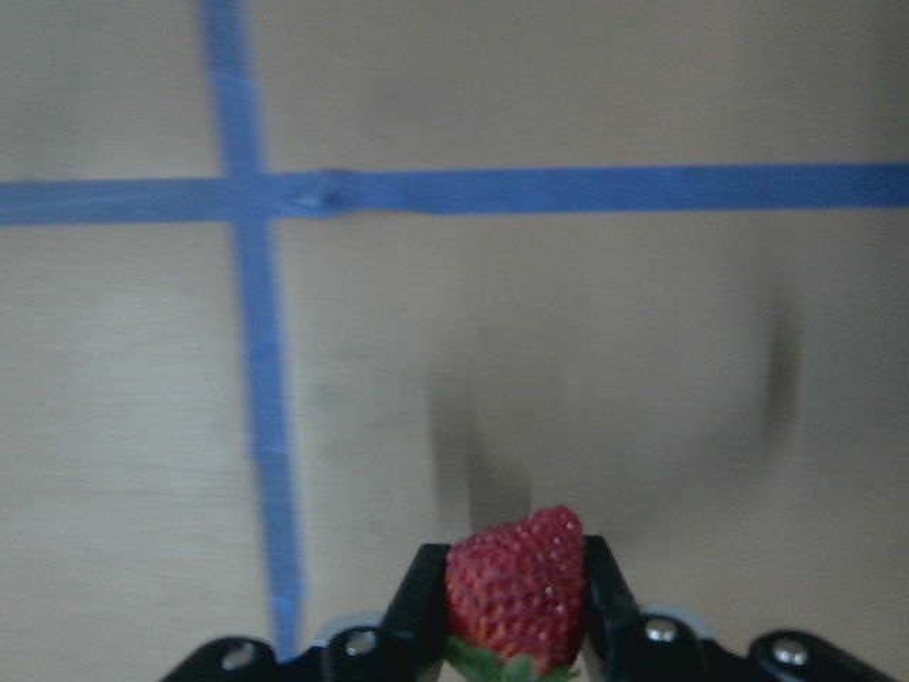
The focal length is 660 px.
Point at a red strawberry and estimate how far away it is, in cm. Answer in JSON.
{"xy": [516, 574], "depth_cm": 13.1}
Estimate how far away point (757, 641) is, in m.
0.108
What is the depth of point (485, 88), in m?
0.148
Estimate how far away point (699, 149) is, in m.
0.149
